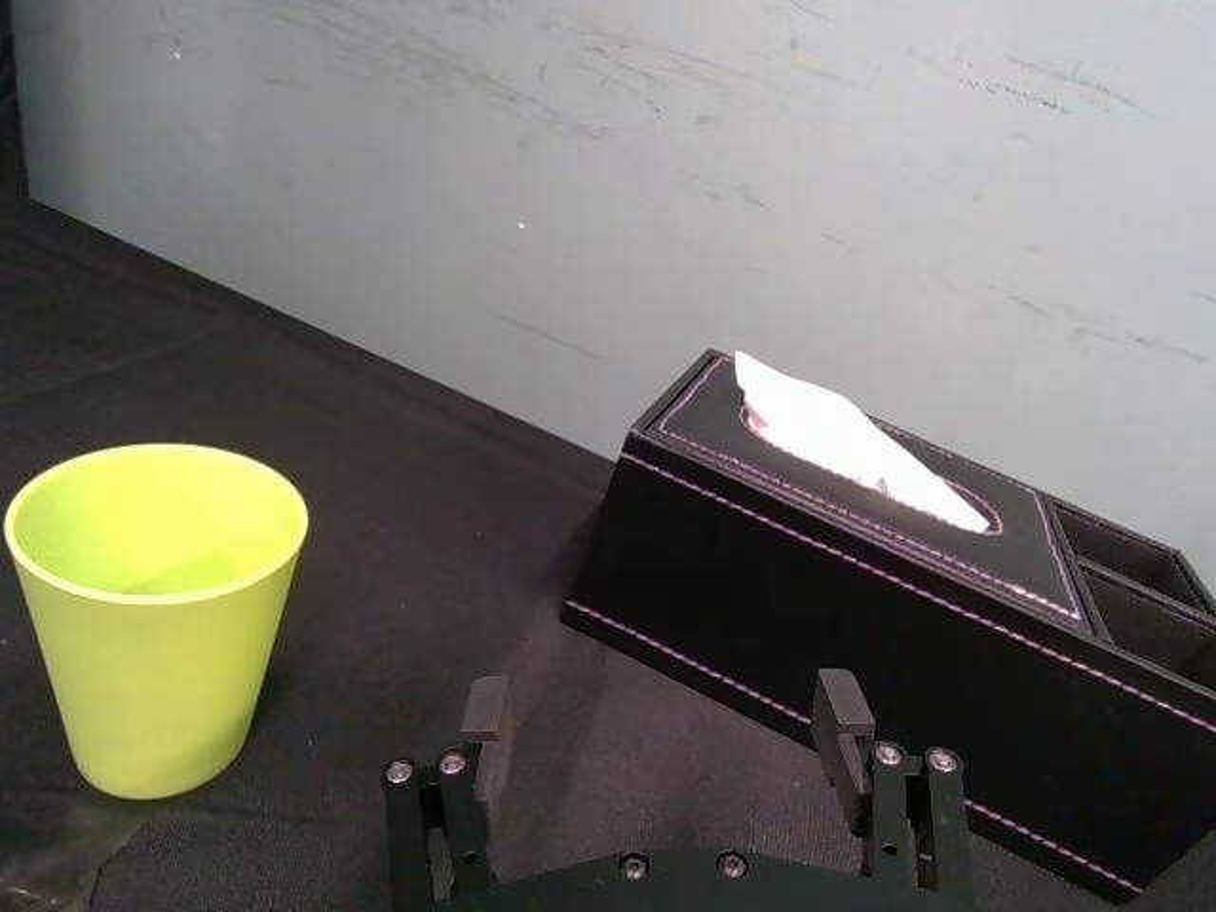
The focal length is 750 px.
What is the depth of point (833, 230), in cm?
59.7
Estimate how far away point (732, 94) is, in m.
0.58
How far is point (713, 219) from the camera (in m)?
0.62
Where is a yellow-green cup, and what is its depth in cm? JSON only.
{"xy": [158, 608], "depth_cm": 15.7}
